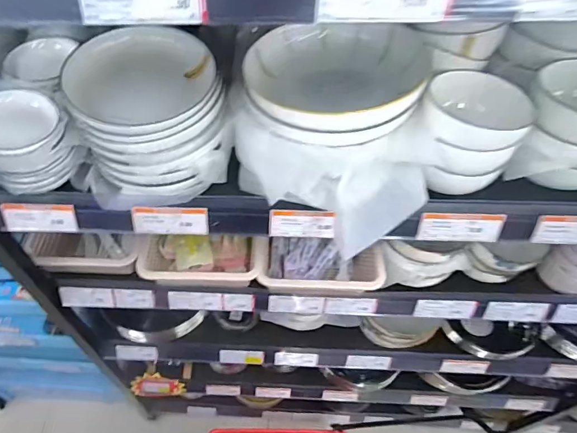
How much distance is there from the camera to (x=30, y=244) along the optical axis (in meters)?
0.667

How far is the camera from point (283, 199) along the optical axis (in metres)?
0.471

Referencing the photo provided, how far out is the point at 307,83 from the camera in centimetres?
53.2

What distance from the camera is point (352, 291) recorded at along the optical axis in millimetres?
700

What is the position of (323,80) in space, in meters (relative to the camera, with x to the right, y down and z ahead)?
(0.037, -0.159, 0.534)

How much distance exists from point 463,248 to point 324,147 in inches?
12.61

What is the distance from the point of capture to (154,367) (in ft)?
3.677

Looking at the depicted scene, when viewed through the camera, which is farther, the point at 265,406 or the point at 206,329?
the point at 265,406

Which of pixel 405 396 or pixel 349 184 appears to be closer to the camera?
pixel 349 184

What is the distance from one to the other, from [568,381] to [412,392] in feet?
1.228

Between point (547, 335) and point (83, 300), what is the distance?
959mm

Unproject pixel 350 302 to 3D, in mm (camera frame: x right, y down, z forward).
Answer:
(100, 147, 719)

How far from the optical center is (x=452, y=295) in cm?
73.4

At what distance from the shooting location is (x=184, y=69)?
0.535 metres

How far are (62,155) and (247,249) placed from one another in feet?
1.075

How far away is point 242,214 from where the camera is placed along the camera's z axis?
0.539 metres

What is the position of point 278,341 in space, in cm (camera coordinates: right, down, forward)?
(-2.5, 27.8, 92.2)

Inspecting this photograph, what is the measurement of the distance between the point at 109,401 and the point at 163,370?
23.60 inches

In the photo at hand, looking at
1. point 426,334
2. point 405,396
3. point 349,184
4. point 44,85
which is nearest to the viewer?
point 349,184

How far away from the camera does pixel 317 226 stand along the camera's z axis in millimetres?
543

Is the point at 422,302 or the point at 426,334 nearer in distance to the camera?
the point at 422,302

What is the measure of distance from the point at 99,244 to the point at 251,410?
0.857m

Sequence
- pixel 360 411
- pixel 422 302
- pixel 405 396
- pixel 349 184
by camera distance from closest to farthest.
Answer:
pixel 349 184, pixel 422 302, pixel 405 396, pixel 360 411
